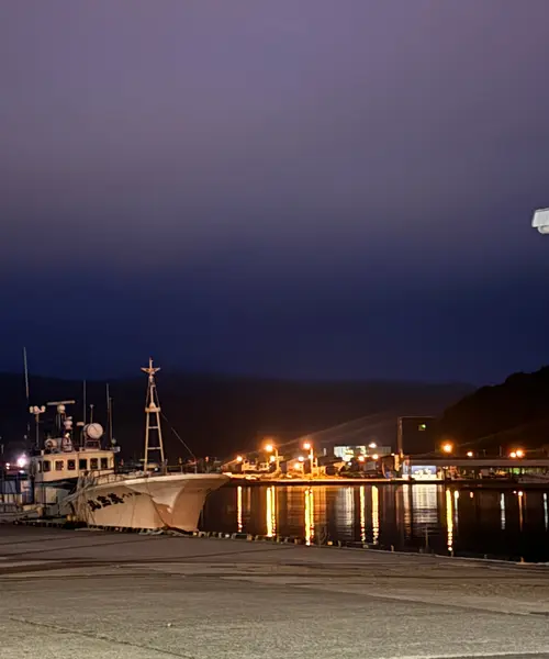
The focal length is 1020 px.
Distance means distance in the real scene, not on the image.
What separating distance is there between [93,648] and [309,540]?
5860 centimetres

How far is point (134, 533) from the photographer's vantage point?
123 ft

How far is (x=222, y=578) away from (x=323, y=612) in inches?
269

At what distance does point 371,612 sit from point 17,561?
14670 mm

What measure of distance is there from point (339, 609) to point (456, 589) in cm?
490

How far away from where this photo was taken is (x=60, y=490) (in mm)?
56375

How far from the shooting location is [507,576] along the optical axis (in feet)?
76.5

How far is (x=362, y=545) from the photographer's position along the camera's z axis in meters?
40.2

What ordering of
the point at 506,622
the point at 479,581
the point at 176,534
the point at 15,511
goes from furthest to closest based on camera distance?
the point at 15,511 → the point at 176,534 → the point at 479,581 → the point at 506,622

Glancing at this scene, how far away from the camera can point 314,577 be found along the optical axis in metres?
22.0

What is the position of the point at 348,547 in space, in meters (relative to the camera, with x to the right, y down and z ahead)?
(2.31, 6.79, 31.67)

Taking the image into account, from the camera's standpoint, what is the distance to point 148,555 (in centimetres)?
2836

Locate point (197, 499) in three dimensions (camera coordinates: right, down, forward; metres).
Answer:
(-3.96, 8.68, 51.97)

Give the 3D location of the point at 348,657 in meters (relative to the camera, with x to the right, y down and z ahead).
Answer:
(0.81, 3.56, 11.04)

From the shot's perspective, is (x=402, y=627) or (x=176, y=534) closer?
(x=402, y=627)

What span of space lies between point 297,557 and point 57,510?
2991cm

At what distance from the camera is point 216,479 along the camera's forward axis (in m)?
52.3

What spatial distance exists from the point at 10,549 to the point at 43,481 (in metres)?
25.9

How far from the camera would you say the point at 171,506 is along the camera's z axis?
50219 mm

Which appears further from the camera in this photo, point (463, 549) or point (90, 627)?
point (463, 549)

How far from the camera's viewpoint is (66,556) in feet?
93.0

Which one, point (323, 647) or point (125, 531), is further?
point (125, 531)

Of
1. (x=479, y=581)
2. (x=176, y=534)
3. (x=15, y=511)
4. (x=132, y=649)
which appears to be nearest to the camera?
(x=132, y=649)
